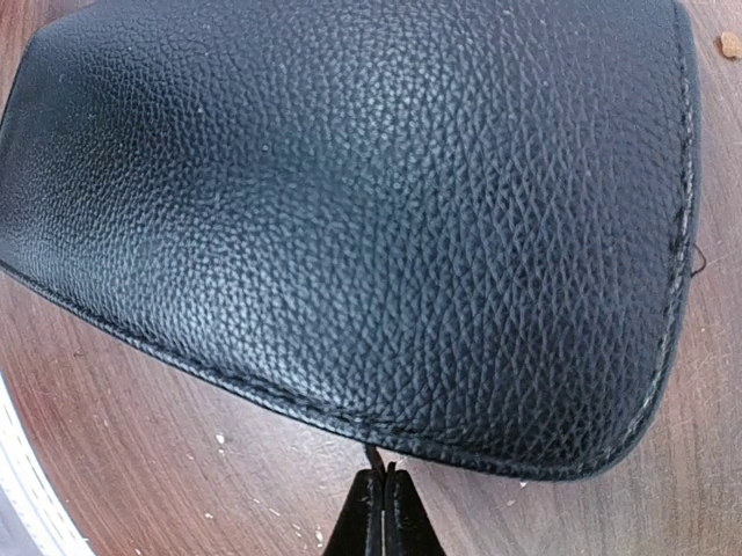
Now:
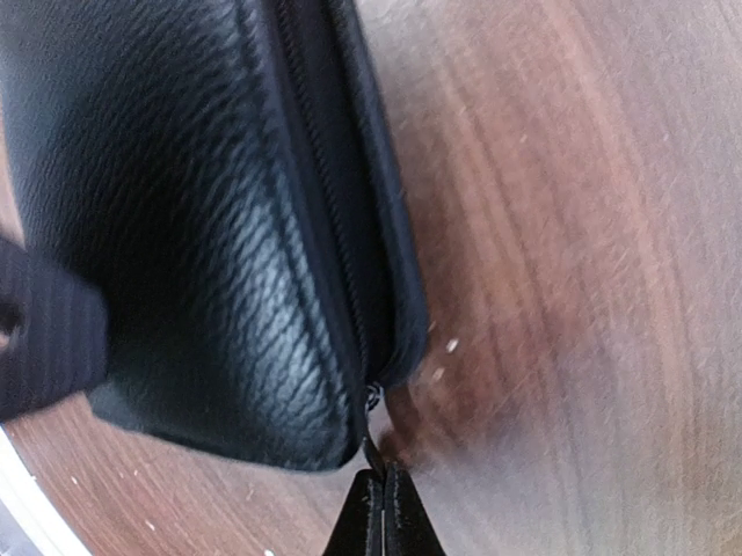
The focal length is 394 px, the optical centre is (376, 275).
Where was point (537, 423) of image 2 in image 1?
[578, 531]
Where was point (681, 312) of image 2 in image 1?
[694, 451]
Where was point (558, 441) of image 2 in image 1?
[592, 542]
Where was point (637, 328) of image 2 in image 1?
[660, 465]
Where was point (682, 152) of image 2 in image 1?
[713, 337]
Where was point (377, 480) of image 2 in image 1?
on the gripper
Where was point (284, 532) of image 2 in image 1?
out of view
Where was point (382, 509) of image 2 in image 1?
on the gripper
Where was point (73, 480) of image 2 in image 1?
[137, 551]
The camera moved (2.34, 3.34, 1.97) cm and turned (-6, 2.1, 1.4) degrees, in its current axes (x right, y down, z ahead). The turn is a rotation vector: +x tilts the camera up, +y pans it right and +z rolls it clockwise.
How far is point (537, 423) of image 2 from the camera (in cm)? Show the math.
Same point in image 1: (578, 531)
Lens distortion: too large to triangulate
Depth by eye ~ 8.6 cm
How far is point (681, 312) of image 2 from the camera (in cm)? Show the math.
Same point in image 1: (694, 451)
Lens distortion: too large to triangulate
Depth by eye ~ 7.3 cm
